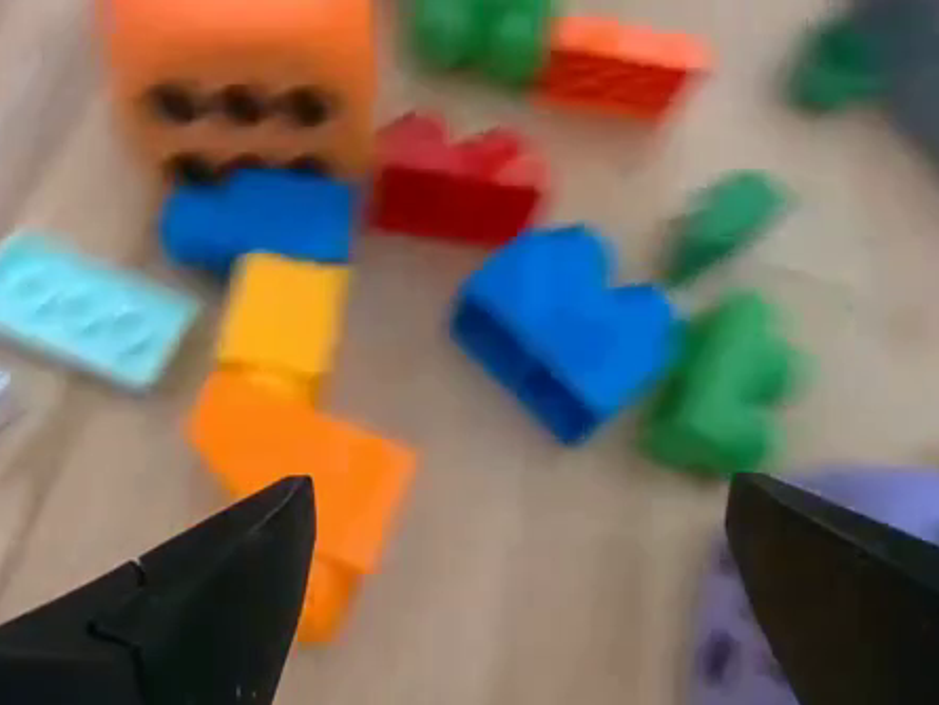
Operator: Direction in the image for moving the orange block @ x=625, y=66 to the yellow block @ x=288, y=294? Answer up or down.
Robot: Down
Operator: Relative to the orange block @ x=625, y=66, which way is the yellow block @ x=288, y=294 in the photo: right or left?
Robot: Left
Operator: If the gripper moves 80 mm forward, will its fingertips overshoot the yellow block @ x=288, y=294? Reply YES or NO.
Robot: NO
